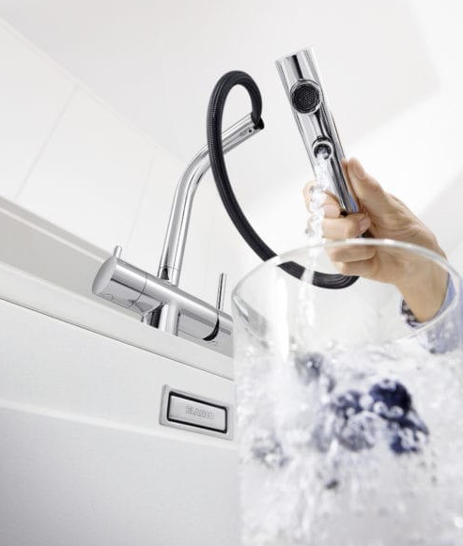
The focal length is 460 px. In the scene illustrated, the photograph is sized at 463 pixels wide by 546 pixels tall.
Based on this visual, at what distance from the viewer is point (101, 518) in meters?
0.26

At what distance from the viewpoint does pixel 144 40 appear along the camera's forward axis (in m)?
0.98

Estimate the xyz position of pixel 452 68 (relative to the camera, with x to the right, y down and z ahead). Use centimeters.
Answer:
(50, -46, 101)

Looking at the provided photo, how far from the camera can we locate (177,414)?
34 cm

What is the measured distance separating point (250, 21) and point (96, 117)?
42 cm

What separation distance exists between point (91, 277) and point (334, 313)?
2.68 feet

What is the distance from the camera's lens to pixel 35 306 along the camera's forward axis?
0.28 metres

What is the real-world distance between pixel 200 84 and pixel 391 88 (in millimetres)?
452

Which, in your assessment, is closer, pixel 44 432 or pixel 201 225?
pixel 44 432

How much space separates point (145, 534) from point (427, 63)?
1077 millimetres

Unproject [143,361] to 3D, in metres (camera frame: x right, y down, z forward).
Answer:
(-0.06, 0.06, 0.33)

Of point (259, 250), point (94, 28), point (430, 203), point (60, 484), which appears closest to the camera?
point (60, 484)

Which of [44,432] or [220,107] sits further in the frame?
[220,107]

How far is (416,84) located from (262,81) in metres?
0.36

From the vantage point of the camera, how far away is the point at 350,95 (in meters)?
1.08

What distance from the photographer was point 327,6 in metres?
0.92

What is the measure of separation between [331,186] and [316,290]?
24 cm

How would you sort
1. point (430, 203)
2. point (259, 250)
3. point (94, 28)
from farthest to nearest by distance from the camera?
point (430, 203) → point (94, 28) → point (259, 250)

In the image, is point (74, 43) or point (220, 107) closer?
point (220, 107)

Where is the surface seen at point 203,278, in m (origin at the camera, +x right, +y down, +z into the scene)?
(-0.07, 0.01, 1.17)

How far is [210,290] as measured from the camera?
1170 millimetres

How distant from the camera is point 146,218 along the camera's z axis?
110cm

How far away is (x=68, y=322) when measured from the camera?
0.29 meters
